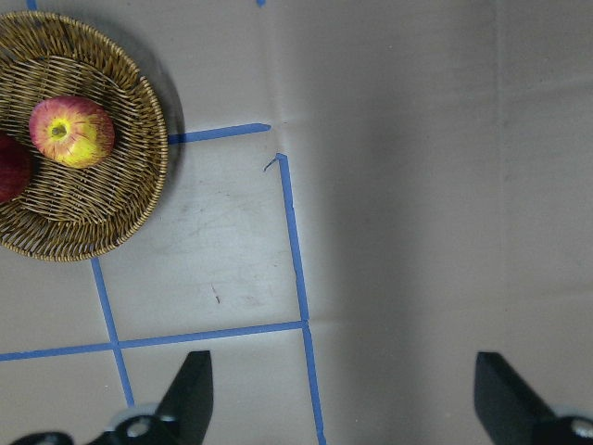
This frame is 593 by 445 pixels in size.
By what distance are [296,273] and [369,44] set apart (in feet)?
0.869

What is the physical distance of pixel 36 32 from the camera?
0.427 metres

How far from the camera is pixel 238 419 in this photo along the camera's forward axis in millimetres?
550

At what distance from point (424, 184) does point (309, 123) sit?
0.475ft

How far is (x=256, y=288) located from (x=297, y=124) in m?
0.197

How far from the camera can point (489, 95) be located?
0.460m

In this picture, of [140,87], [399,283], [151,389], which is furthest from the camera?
[151,389]

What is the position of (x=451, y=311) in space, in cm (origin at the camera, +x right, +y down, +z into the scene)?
(18.1, 10.8, 51.3)

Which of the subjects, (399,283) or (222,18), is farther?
(399,283)

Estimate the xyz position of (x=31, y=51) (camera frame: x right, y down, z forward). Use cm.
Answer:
(-28.0, -17.7, 44.2)

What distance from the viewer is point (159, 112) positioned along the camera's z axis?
1.405 ft

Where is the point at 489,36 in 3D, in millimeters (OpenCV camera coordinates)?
(198, -194, 447)

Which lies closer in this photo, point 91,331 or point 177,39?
point 177,39

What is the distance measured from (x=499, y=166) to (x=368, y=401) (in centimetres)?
32.6

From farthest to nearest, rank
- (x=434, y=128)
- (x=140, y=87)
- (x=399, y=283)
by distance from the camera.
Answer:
1. (x=399, y=283)
2. (x=434, y=128)
3. (x=140, y=87)

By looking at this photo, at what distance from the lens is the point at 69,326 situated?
0.524 meters

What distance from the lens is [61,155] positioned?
40.7cm

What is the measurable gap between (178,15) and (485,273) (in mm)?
445

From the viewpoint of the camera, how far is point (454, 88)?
1.504ft

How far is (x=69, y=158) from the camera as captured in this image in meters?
0.410

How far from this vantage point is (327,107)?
0.463 m

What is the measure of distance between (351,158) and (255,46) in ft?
0.514

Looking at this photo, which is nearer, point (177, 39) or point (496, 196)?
point (177, 39)
